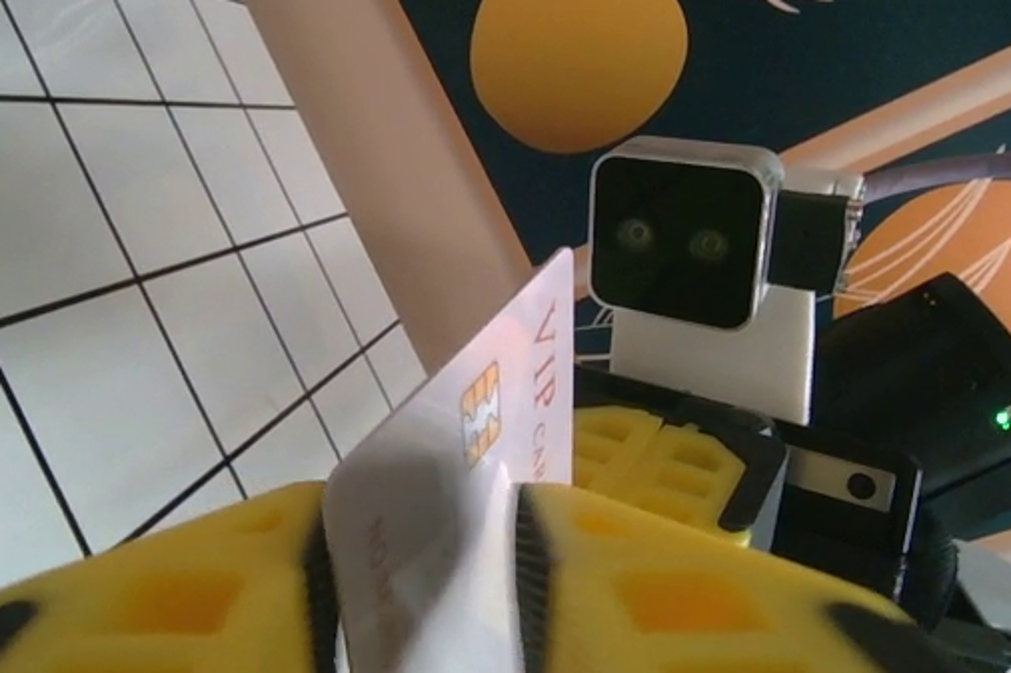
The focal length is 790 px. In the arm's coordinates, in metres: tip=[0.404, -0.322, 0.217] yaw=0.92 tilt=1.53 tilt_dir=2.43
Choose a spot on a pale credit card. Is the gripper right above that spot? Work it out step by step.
Pale credit card: pixel (466, 434)
Going straight down, the gripper lands at: (422, 520)
Offset right in the image ≈ 0.003 m
Offset up in the image ≈ 0.013 m
Image right, in the arm's axes = (cos(yaw), sin(yaw)) = (cos(0.92), sin(0.92)) = (0.606, 0.796)
Image up, in the arm's axes = (-sin(yaw), cos(yaw)) = (-0.796, 0.606)
Move = offset right × image right + offset up × image up = 0.003 × (0.606, 0.796) + 0.013 × (-0.796, 0.606) = (-0.009, 0.010) m
Goal = tip + move = (0.404, -0.322) + (-0.009, 0.010) = (0.395, -0.312) m
Distance to move = √((-0.009)² + 0.010²) = 0.013 m
Lined up (within 0.02 m)? 0.013 < 0.02, so yes
